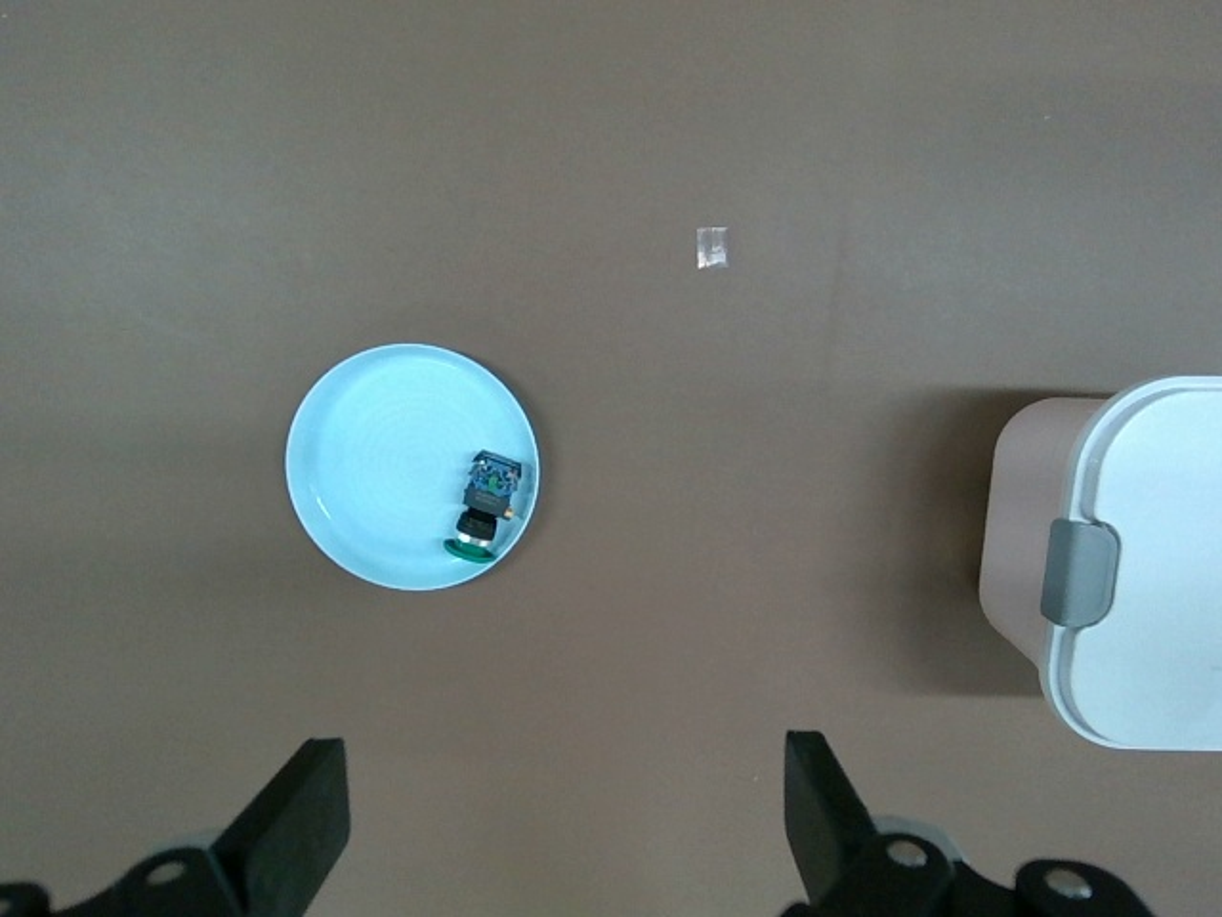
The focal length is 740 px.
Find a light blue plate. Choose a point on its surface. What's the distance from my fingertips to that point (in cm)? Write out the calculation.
Where the fingertips would meet: pixel (570, 746), depth ≈ 16.4 cm
Light blue plate: pixel (388, 430), depth ≈ 55.3 cm
Forward = object depth - fingertip depth = 55.3 - 16.4 = 38.9 cm
Right of the fingertips ≈ -16.0 cm
Down from the fingertips ≈ -8.9 cm
Straight-line distance = sqrt(forward^2 + right^2 + down^2) = sqrt(38.9^2 + (-16.0)^2 + (-8.9)^2) = 43.0 cm
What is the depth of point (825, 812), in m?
0.118
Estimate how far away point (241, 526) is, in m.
0.562
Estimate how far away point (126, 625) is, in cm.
57.0
